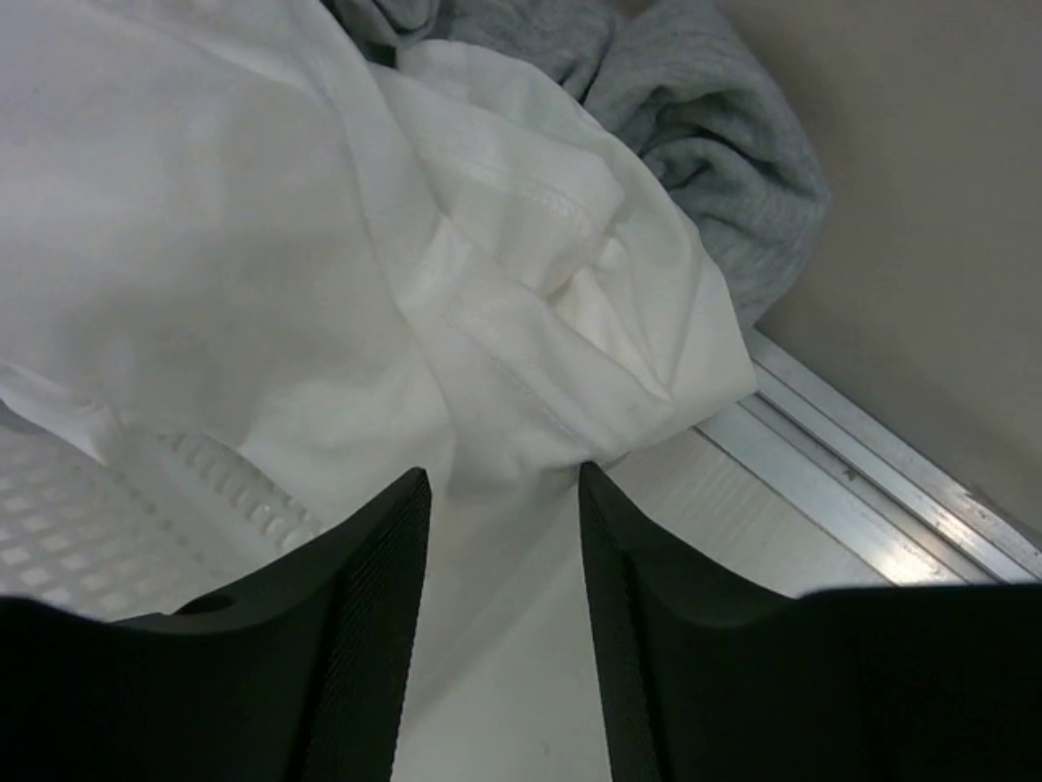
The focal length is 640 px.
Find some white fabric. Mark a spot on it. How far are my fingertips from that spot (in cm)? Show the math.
Where the fingertips would meet: pixel (502, 480), depth ≈ 14.9 cm
White fabric: pixel (298, 251), depth ≈ 14.1 cm
Ahead = object depth - fingertip depth = 14.1 - 14.9 = -0.8 cm
Right of the fingertips ≈ -4.5 cm
Down from the fingertips ≈ -5.1 cm
Distance = √(ahead² + right² + down²) = √((-0.8)² + (-4.5)² + (-5.1)²) = 6.8 cm
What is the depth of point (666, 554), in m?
0.092
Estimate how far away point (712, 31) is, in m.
0.147
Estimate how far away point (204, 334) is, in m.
0.147
